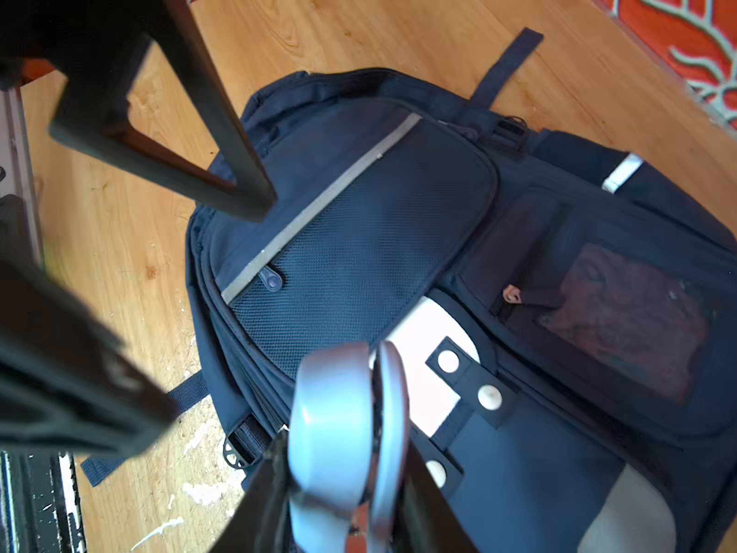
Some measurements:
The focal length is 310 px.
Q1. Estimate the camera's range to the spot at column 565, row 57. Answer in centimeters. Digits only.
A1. 36.8

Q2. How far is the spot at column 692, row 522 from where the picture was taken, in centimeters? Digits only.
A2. 18.7

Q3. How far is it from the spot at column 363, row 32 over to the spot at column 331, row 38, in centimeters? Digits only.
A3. 4.2

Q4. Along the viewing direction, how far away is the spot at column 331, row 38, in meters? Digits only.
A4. 0.391

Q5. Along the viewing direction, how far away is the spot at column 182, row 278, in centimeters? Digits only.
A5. 31.8

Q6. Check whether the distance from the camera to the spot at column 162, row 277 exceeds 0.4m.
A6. No.

